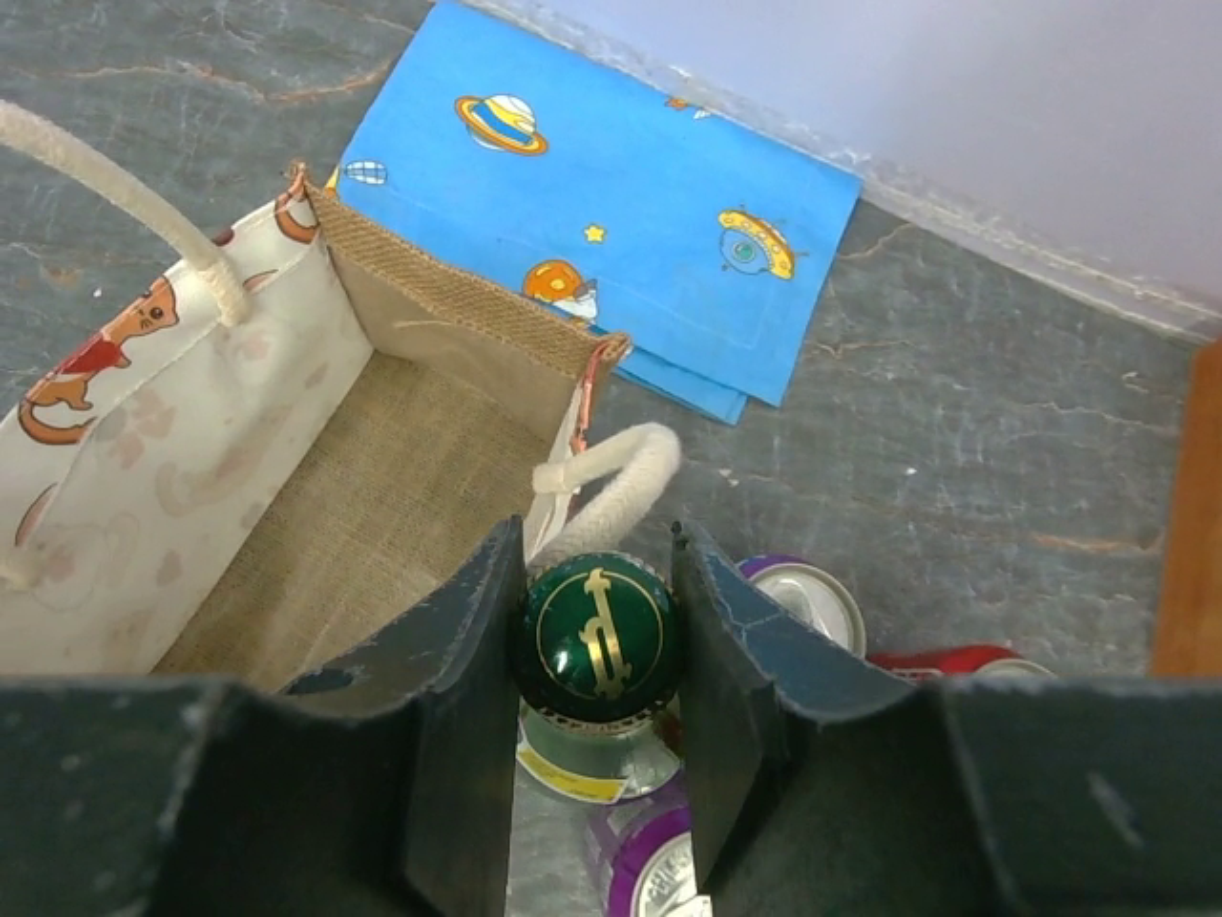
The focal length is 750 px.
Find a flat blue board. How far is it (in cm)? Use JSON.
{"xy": [611, 213], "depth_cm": 43.6}
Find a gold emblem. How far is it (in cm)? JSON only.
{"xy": [604, 637], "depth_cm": 9.0}
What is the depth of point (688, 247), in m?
0.437
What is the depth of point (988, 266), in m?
0.471
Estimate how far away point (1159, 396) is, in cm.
46.1
